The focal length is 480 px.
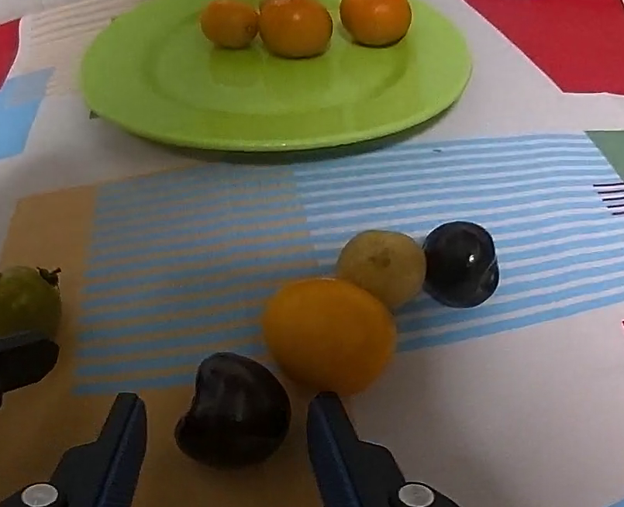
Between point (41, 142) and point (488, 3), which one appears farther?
point (488, 3)

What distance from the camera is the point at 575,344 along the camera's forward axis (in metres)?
0.150

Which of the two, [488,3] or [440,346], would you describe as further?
[488,3]

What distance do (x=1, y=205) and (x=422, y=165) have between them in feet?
0.635

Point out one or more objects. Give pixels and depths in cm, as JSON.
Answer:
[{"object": "tan fruit", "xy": [380, 265], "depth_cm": 13.8}, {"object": "dark plum", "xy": [233, 418], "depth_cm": 11.1}, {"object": "green plate", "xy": [297, 107], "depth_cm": 22.1}]

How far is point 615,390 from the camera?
138mm

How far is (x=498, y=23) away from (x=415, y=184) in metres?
0.211

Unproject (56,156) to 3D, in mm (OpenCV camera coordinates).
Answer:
(-125, -50, 210)

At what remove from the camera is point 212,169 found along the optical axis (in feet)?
0.656

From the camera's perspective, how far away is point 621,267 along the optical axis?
0.566 feet

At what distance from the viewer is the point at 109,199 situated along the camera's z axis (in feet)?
0.622

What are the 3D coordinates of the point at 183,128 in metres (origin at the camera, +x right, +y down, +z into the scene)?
(-0.053, -0.054, 0.192)

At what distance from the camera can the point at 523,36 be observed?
30.4cm

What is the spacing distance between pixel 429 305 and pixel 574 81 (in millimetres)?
217

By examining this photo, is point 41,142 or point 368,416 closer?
point 368,416

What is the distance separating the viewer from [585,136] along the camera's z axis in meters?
0.228

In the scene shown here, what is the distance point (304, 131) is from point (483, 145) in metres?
0.089

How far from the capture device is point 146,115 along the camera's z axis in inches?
7.89
